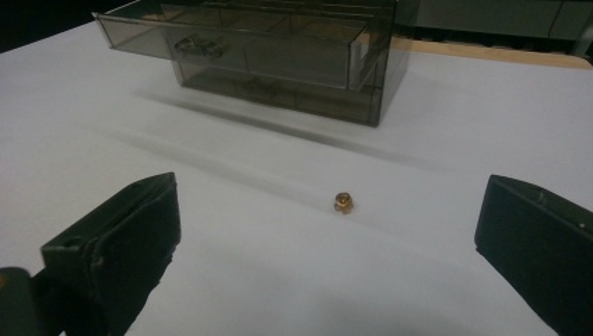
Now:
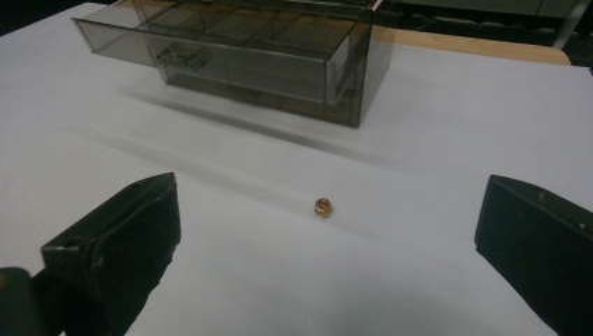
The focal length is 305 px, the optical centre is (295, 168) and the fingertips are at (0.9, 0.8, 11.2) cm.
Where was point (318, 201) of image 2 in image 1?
[338, 196]
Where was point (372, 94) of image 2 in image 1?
[391, 96]
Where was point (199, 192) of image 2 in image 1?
[212, 187]
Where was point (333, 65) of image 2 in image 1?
[358, 46]
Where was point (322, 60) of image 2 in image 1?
[347, 41]
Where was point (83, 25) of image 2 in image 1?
[105, 22]
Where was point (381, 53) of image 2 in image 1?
[398, 57]
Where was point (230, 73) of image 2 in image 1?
[249, 62]
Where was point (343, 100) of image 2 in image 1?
[362, 97]
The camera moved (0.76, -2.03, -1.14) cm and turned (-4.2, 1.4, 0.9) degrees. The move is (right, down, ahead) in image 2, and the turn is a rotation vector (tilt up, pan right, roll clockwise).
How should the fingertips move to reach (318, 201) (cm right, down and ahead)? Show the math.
Match in image 1: (338, 196)
Lens distortion: small
Corrected for the turn = (338, 196) rotated by (4.2, -1.4, -0.9) degrees = (331, 173)
Parallax in y = 173 - 201 = -28 px
Pixels from centre = 173 - 168 = 5 px
Depth = (focal length × move down - pixels from centre × move ahead) / parallax = (305 × (-2.03) - 5 × (-1.14)) / (-28) = (-619.15 - (-5.7)) / (-28) = -613.45 / (-28) = 21.9 cm
Right of the camera = (x - centre x) × depth / focal length = (318 - 295) × 21.9 / 305 = 1.7 cm
Down from the camera = (y - centre y) × depth / focal length = (201 - 168) × 21.9 / 305 = 2.4 cm
From the fingertips = (right, down, depth) - fingertips = (1.7, 2.4, 21.9) - (0.9, 0.8, 11.2) = (0.8, 1.6, 10.7) cm
Between the fingers? no
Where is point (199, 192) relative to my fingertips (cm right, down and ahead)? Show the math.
Match in image 1: (212, 187)
Lens distortion: small
Corrected for the turn = (212, 187) rotated by (4.2, -1.4, -0.9) degrees = (204, 166)
Parallax in y = 166 - 192 = -26 px
Pixels from centre = 166 - 168 = -2 px
Depth = (focal length × move down - pixels from centre × move ahead) / parallax = (305 × (-2.03) - (-2) × (-1.14)) / (-26) = (-619.15 - 2.28) / (-26) = -621.43 / (-26) = 23.9 cm
Right of the camera = (x - centre x) × depth / focal length = (199 - 295) × 23.9 / 305 = -7.5 cm
Down from the camera = (y - centre y) × depth / focal length = (192 - 168) × 23.9 / 305 = 1.9 cm
From the fingertips = (right, down, depth) - fingertips = (-7.5, 1.9, 23.9) - (0.9, 0.8, 11.2) = (-8.4, 1.1, 12.7) cm
Between the fingers? no
